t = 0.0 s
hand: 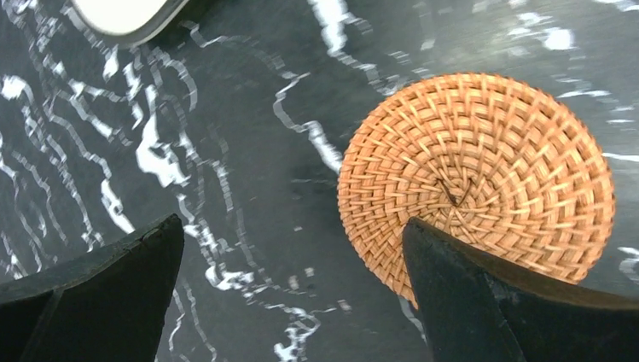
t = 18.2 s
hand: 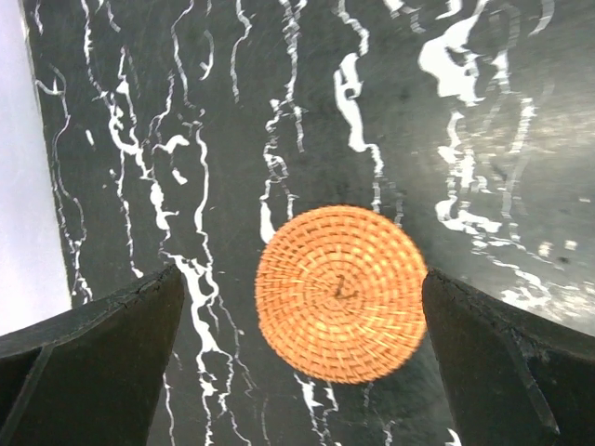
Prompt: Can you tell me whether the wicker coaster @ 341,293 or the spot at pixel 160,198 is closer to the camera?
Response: The wicker coaster @ 341,293

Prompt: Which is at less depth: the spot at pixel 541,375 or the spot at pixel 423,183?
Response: The spot at pixel 541,375

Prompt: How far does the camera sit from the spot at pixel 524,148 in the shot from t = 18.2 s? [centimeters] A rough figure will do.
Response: 19 centimetres

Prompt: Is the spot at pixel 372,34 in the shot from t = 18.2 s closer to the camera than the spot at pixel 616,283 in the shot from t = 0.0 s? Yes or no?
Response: No

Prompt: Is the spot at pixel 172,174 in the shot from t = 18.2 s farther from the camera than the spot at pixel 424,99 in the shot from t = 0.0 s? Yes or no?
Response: Yes

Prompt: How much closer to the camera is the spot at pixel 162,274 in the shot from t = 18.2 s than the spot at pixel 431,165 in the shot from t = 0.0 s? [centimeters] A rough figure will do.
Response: 2 centimetres

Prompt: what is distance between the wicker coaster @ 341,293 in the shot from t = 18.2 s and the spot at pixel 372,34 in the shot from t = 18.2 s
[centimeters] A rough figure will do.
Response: 14 centimetres

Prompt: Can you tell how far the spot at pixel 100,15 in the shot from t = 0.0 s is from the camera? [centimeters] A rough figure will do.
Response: 18 centimetres

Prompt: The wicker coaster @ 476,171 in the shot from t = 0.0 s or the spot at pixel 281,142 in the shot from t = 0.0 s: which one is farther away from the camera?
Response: The spot at pixel 281,142 in the shot from t = 0.0 s

